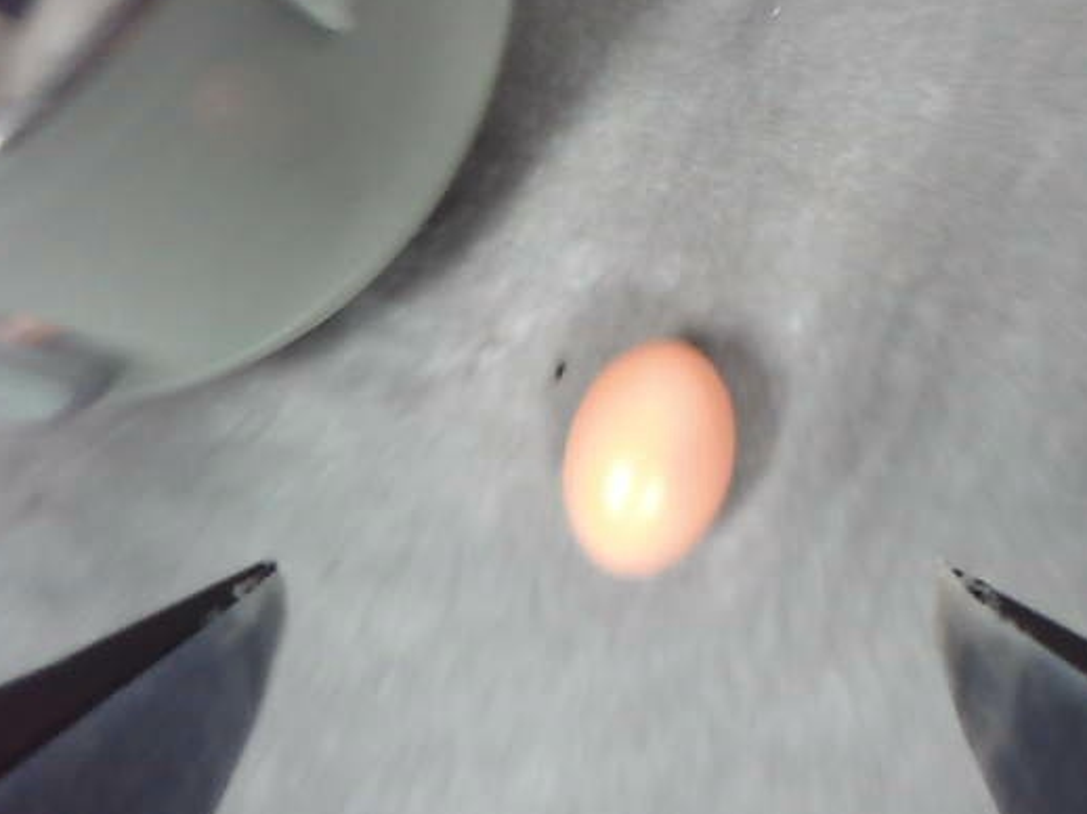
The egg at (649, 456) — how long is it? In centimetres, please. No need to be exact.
Approximately 6 cm
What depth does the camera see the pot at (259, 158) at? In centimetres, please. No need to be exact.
Approximately 20 cm
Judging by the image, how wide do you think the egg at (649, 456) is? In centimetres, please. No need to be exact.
Approximately 4 cm
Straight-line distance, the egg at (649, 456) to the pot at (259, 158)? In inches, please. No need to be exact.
Approximately 4 in
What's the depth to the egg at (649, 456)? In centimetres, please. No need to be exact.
Approximately 23 cm
